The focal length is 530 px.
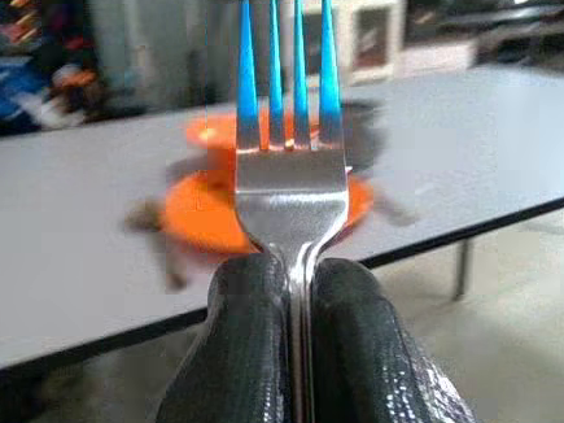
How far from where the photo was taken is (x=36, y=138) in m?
0.901

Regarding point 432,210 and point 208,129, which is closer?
point 432,210

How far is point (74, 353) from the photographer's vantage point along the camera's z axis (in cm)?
37.6

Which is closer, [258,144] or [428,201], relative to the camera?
[258,144]

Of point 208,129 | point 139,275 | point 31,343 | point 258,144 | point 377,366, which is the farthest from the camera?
point 208,129

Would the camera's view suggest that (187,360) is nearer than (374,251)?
Yes

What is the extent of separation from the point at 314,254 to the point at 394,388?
2.02 inches

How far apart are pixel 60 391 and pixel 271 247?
0.928 meters

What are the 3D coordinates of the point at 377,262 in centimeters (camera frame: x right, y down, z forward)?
(8.7, 4.8, 48.9)

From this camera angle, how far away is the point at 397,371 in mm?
65

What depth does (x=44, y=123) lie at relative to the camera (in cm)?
97.9

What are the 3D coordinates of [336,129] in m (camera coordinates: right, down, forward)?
(0.014, -0.021, 0.136)

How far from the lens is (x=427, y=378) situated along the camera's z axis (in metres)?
0.066

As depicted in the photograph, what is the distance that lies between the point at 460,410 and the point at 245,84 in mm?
103

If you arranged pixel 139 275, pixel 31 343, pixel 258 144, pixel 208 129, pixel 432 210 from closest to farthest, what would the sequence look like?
pixel 258 144, pixel 31 343, pixel 139 275, pixel 432 210, pixel 208 129

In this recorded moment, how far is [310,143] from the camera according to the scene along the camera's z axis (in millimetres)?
135

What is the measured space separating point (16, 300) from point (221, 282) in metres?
0.408

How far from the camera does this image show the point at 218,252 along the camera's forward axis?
1.617 feet

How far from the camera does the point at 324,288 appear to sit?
90mm

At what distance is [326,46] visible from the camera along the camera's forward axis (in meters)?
0.147

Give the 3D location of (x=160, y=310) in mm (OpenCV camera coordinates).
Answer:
(-98, 80, 414)

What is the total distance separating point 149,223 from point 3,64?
0.658 metres

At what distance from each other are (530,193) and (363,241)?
0.718 feet
